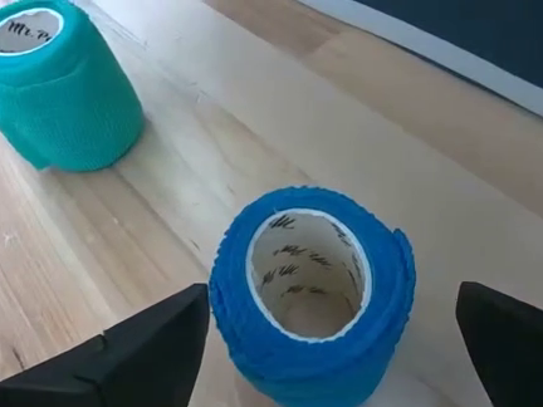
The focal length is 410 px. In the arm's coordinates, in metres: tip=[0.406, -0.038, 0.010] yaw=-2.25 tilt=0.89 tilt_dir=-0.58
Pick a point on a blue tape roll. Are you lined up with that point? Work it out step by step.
Blue tape roll: pixel (313, 299)
Where the gripper would land if it went straight down: (338, 328)
Gap right in the picture ≈ -0.007 m
Gap up in the picture ≈ 0.011 m
Picture right, in the arm's axes = (cos(yaw), sin(yaw)) = (cos(-2.25), sin(-2.25)) = (-0.628, -0.778)
Picture up, in the arm's axes = (-sin(yaw), cos(yaw)) = (0.778, -0.628)
Move = gap right × picture right + gap up × picture up = -0.007 × (-0.628, -0.778) + 0.011 × (0.778, -0.628) = (0.013, -0.001) m
Target = tip + move = (0.406, -0.038) + (0.013, -0.001) = (0.419, -0.039) m
Length of the move = √(0.013² + (-0.001)²) = 0.013 m
Lined up (within 0.02 m)? 0.013 < 0.02, so yes
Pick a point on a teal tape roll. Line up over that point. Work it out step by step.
Teal tape roll: pixel (49, 86)
Where the gripper would land if it went straight down: (338, 328)
Gap right in the picture ≈ -0.096 m
Gap up in the picture ≈ 0.076 m
Picture right, in the arm's axes = (cos(yaw), sin(yaw)) = (cos(-2.25), sin(-2.25)) = (-0.628, -0.778)
Picture up, in the arm's axes = (-sin(yaw), cos(yaw)) = (0.778, -0.628)
Move = gap right × picture right + gap up × picture up = -0.096 × (-0.628, -0.778) + 0.076 × (0.778, -0.628) = (0.119, 0.027) m
Target = tip + move = (0.406, -0.038) + (0.119, 0.027) = (0.525, -0.011) m
Length of the move = √(0.119² + 0.027²) = 0.122 m
Lined up to begin with (within 0.02 m)? 0.122 ≥ 0.02, so no
